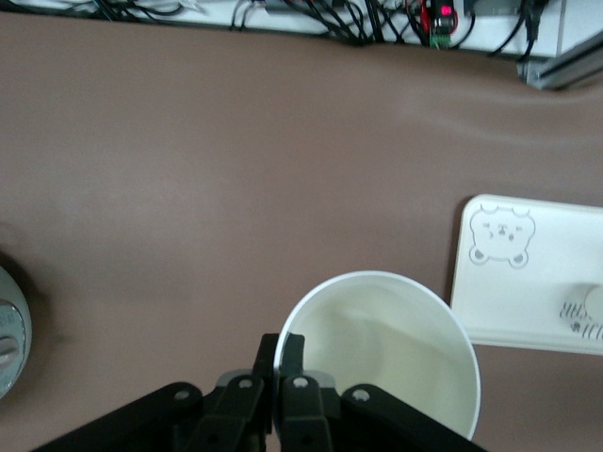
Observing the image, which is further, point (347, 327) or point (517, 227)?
point (517, 227)

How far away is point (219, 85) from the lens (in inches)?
20.41

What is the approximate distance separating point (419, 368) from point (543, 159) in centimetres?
51.2

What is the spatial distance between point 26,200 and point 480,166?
0.66 m

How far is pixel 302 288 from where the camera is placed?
0.54 m

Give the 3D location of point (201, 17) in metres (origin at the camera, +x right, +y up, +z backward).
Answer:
(-0.149, 0.307, -0.522)

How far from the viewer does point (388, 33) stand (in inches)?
21.01

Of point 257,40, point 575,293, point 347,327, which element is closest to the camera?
point 347,327

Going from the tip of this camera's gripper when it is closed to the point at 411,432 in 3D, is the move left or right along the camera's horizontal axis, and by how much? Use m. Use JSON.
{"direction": "right", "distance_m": 0.038}

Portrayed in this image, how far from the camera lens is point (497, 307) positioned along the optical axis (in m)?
0.55

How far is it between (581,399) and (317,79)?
0.64m

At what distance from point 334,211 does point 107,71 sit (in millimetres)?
378

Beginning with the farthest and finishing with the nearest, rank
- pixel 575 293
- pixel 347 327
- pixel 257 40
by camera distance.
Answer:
pixel 575 293, pixel 257 40, pixel 347 327

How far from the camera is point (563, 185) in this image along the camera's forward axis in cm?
55.2

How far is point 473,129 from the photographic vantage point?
1.773 ft

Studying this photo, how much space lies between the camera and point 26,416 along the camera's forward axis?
52.3 cm

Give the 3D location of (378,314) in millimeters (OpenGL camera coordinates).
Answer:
(39, -45, -192)

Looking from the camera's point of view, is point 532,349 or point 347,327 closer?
point 347,327

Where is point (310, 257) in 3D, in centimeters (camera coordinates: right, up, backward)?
(0.9, -4.0, -53.6)

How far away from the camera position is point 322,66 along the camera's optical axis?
525mm

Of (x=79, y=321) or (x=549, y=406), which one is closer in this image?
(x=79, y=321)

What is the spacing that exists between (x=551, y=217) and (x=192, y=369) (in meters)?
0.58

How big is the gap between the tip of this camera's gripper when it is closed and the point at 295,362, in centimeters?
3.2

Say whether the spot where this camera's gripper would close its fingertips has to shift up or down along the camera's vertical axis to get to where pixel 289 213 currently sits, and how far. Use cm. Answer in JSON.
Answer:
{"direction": "up", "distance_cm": 8.7}

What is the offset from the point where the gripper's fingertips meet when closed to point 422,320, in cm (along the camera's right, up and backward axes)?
(6.6, 2.0, -0.6)

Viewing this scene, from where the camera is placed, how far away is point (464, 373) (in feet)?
0.50

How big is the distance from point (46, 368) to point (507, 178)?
733 mm
